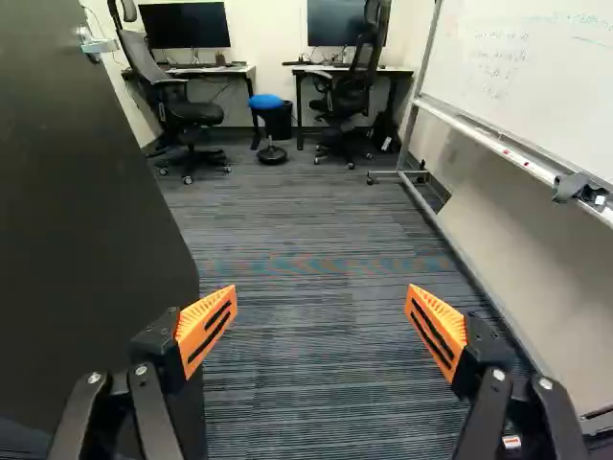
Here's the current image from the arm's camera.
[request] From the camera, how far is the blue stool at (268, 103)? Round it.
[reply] 2.0 meters.
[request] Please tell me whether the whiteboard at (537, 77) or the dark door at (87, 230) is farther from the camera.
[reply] The whiteboard.
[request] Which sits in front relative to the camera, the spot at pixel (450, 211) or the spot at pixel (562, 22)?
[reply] The spot at pixel (562, 22).
